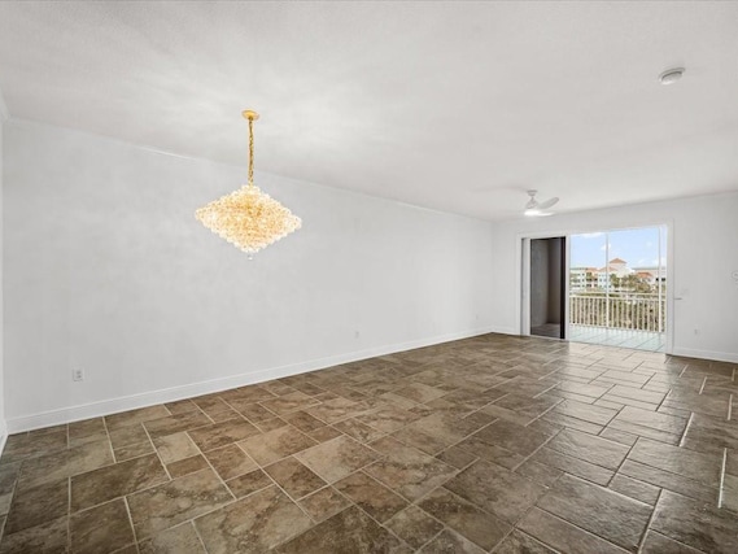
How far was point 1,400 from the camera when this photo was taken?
2891 millimetres

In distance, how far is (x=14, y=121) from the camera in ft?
9.77

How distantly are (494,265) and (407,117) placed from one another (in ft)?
18.6

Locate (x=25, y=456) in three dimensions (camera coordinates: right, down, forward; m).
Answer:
(-2.46, 1.29, 2.63)

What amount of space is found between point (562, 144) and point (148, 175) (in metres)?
4.03

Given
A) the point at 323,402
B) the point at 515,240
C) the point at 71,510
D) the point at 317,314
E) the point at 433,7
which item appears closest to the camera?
the point at 433,7

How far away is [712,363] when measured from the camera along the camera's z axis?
4.82 m

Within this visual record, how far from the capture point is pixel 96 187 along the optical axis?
332cm

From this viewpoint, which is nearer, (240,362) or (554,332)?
(240,362)

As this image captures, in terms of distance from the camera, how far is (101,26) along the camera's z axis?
6.03 feet

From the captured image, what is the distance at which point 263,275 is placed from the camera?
435 cm

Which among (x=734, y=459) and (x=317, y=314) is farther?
(x=317, y=314)

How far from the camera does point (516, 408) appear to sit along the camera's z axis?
3327 millimetres

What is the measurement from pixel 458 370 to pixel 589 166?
2.94 meters

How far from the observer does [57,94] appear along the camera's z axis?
8.40 ft

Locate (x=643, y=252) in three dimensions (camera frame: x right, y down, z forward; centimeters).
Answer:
(596, -53, 737)

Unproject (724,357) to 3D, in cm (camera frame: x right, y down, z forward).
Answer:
(521, 118, 494)

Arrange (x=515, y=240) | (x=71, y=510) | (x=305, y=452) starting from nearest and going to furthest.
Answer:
1. (x=71, y=510)
2. (x=305, y=452)
3. (x=515, y=240)

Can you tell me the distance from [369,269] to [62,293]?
3.54 meters

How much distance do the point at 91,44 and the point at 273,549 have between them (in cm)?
278

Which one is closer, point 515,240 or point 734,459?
point 734,459

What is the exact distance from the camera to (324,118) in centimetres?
283

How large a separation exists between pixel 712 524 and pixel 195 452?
125 inches
